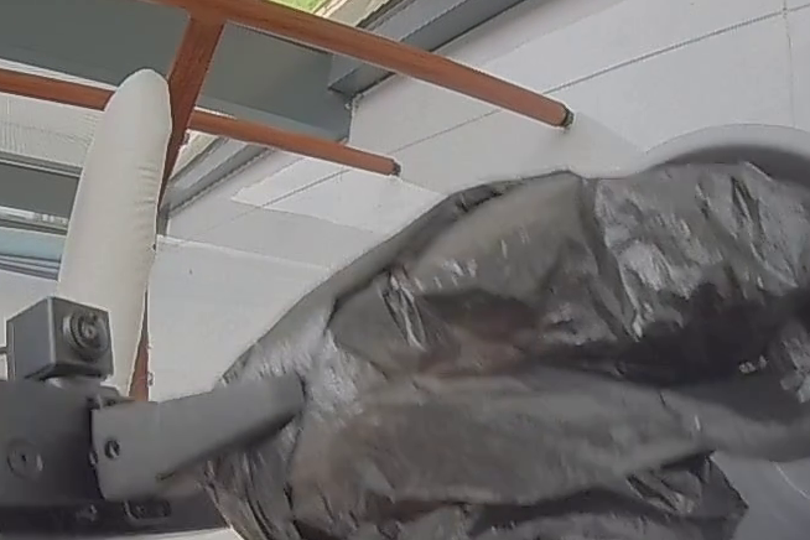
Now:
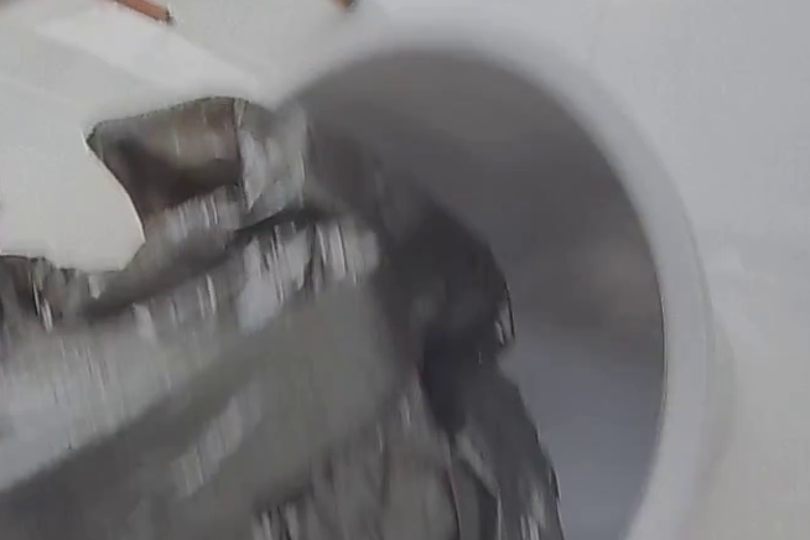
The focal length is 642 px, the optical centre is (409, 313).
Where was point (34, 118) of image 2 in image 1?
[275, 283]
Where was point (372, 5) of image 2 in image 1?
[586, 121]
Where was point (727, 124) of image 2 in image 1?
out of view
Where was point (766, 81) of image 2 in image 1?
out of view
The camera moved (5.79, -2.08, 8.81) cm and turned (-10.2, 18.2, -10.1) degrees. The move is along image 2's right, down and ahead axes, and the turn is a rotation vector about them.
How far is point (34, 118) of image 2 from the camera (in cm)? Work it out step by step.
Same point in image 1: (275, 283)
Lens distortion: too large to triangulate
Estimated depth ≈ 101.5 cm
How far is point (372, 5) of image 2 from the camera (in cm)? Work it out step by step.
Same point in image 1: (586, 121)
Lens distortion: too large to triangulate
Estimated depth ≈ 54.9 cm
